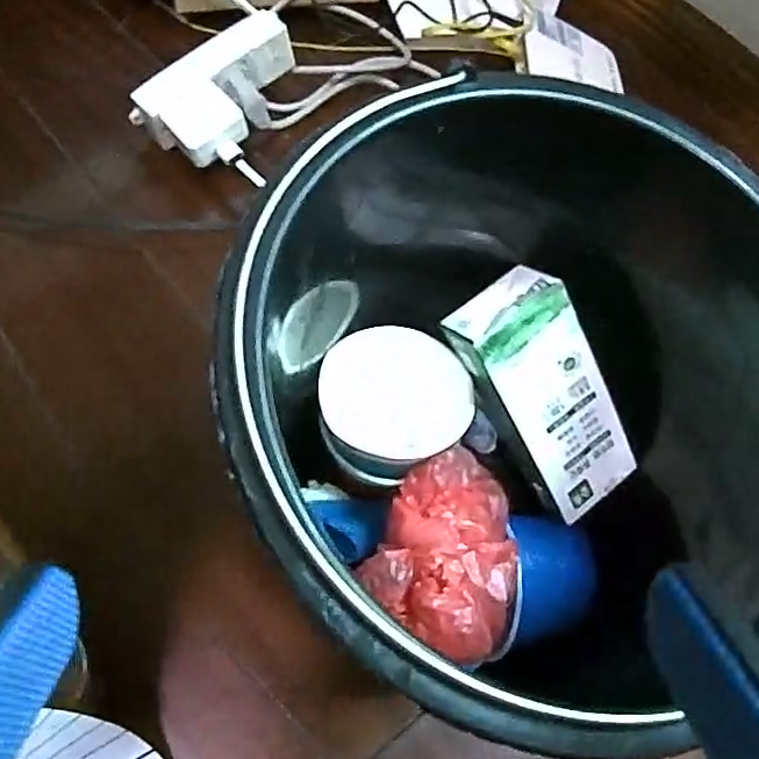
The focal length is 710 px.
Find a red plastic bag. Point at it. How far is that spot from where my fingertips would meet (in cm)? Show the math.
Where the fingertips would meet: at (352, 553), depth: about 13.1 cm
Red plastic bag: at (442, 570), depth: about 30.8 cm
Forward = object depth - fingertip depth = 30.8 - 13.1 = 17.7 cm
Right of the fingertips: about 4.0 cm
Down from the fingertips: about 5.5 cm
Total distance = sqrt(forward^2 + right^2 + down^2) = sqrt(17.7^2 + 4.0^2 + 5.5^2) = 19.0 cm
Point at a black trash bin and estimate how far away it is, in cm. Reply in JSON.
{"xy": [732, 349], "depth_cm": 28.9}
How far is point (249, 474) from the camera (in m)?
0.177
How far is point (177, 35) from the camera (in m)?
0.591
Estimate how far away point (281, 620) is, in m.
0.393
